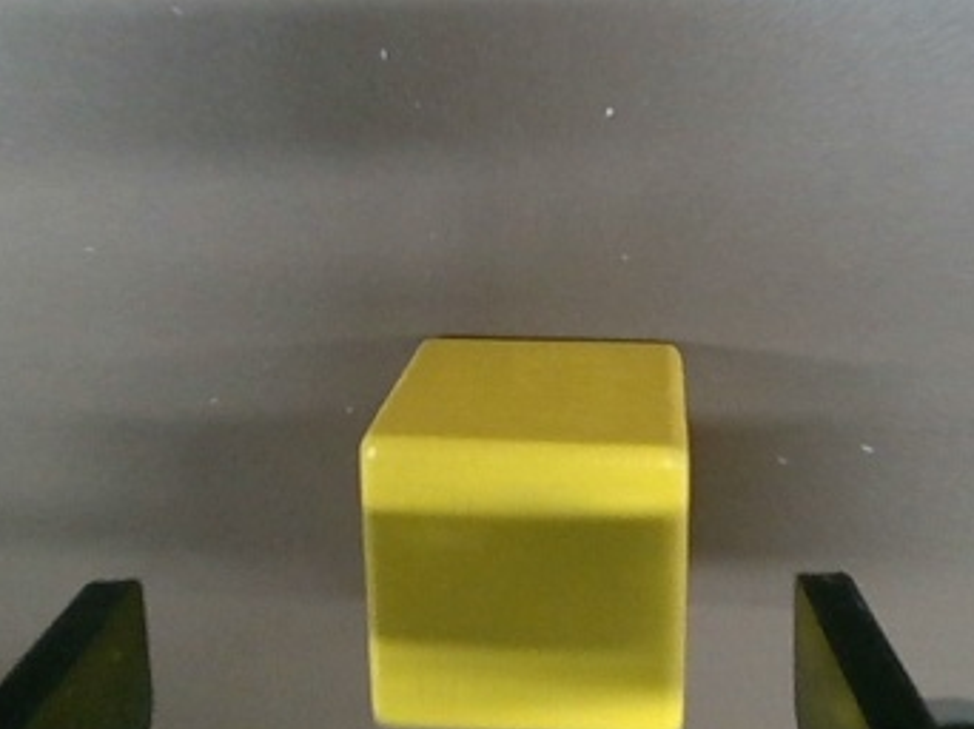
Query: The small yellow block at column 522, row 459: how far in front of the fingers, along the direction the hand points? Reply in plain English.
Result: Around 1.3 centimeters forward.
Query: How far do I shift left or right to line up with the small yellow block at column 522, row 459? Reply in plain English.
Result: Roughly 0.7 centimeters right for the small yellow block at column 522, row 459.
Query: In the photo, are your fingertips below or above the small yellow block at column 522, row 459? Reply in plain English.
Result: In the photo, the fingertips are below the small yellow block at column 522, row 459.
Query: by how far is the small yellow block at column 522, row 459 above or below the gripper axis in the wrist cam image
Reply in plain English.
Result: You need 1.7 centimeters up.
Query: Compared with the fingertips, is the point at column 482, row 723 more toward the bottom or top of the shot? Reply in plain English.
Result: The point at column 482, row 723 is closer to the bottom edge than the fingertips.
